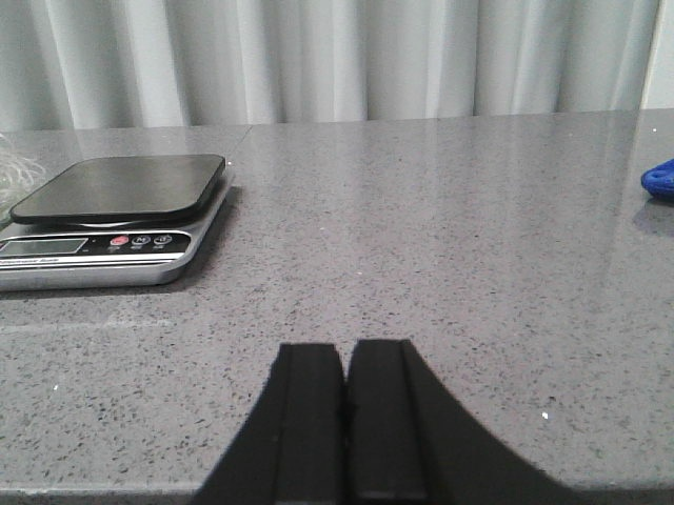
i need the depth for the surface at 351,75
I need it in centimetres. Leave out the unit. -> 74.8
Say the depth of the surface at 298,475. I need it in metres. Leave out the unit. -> 0.072
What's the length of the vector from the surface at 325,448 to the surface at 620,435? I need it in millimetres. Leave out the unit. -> 187
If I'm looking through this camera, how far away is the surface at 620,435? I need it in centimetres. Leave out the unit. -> 21.3
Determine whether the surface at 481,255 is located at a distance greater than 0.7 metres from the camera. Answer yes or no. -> No
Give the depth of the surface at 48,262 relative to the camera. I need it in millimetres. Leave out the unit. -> 328
